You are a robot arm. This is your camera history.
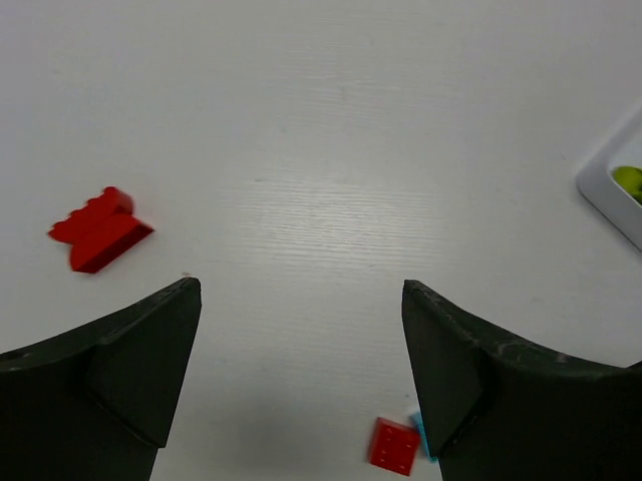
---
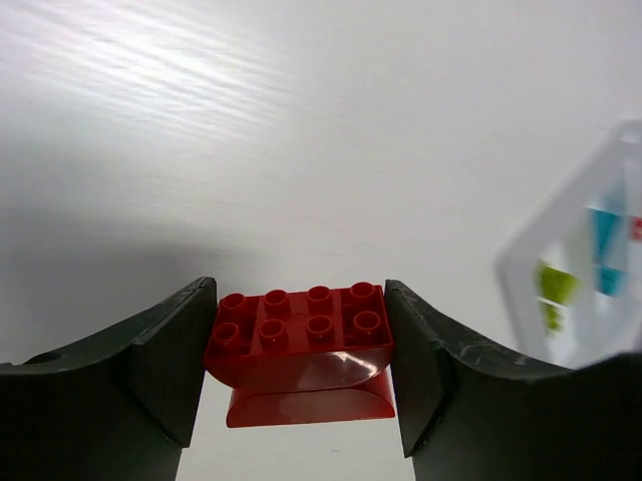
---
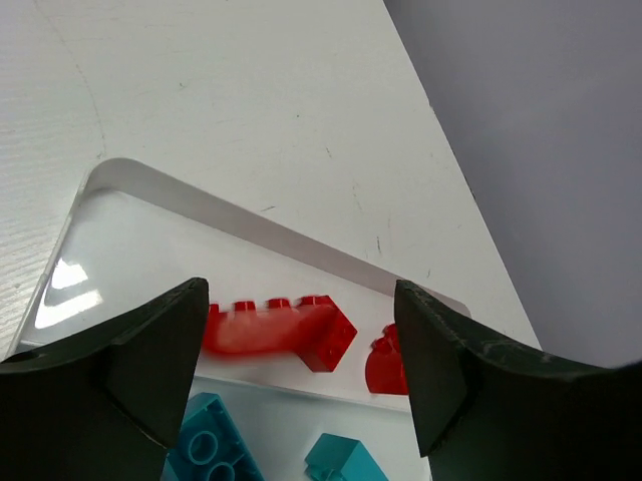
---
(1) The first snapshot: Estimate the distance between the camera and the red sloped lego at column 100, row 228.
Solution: 305 mm.
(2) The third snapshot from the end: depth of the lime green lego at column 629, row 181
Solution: 333 mm.
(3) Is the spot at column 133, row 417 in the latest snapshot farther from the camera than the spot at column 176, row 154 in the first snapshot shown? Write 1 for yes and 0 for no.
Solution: 0
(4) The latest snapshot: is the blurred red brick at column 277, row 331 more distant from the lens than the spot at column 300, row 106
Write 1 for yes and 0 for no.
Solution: 0
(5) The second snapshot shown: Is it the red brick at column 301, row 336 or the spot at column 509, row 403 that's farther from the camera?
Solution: The red brick at column 301, row 336.
